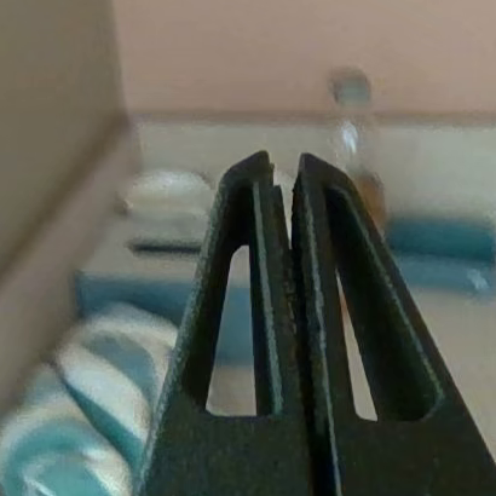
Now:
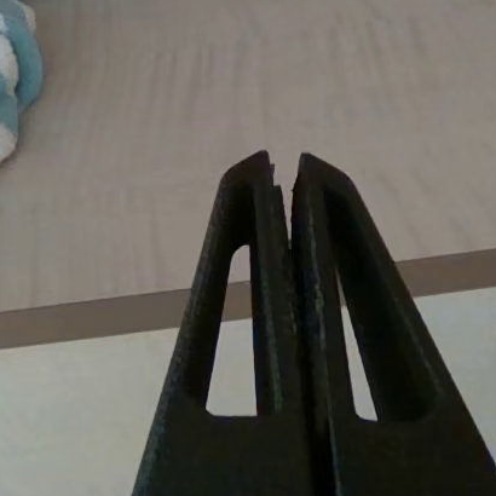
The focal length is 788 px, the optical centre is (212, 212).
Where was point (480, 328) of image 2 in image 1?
out of view
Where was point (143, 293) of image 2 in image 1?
out of view
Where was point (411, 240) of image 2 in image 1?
out of view
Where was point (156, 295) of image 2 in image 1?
out of view
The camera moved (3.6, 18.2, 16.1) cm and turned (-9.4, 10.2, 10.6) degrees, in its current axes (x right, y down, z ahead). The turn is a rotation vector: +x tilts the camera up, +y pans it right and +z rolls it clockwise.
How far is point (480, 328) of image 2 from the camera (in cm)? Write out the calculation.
Same point in image 1: out of view, so can't triangulate
Estimated depth ≈ 30.6 cm
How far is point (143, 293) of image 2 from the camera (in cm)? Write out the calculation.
Same point in image 1: out of view, so can't triangulate
Estimated depth ≈ 29.7 cm
